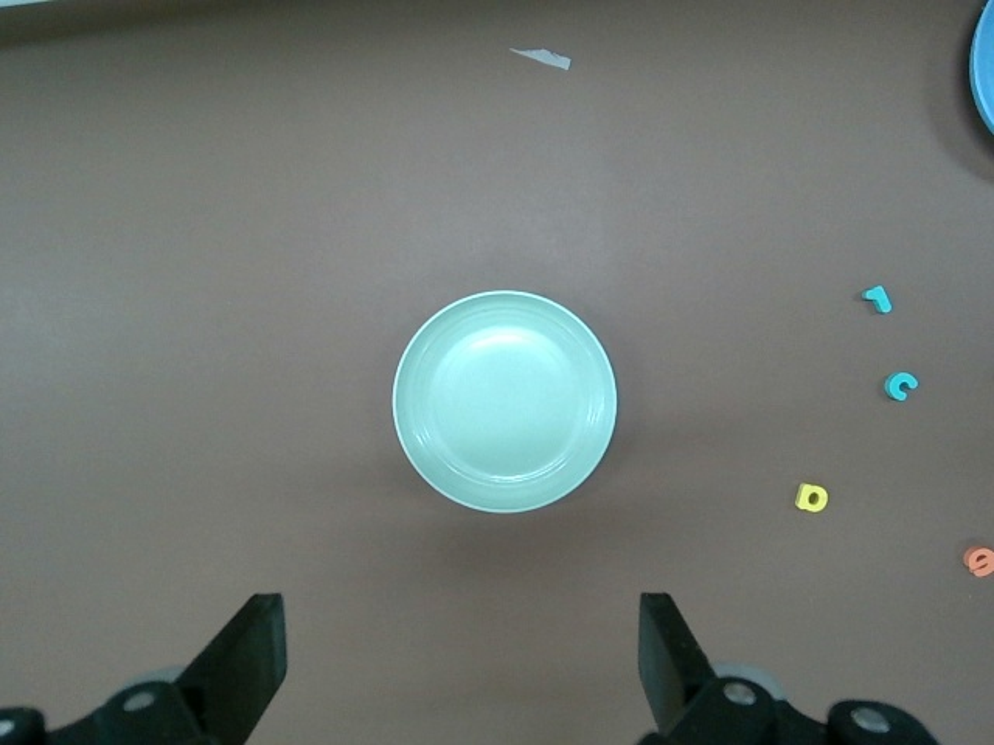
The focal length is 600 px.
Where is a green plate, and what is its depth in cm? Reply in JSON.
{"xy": [505, 396], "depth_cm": 54.5}
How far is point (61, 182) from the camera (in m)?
0.55
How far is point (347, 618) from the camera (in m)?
0.58
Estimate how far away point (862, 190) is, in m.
0.53
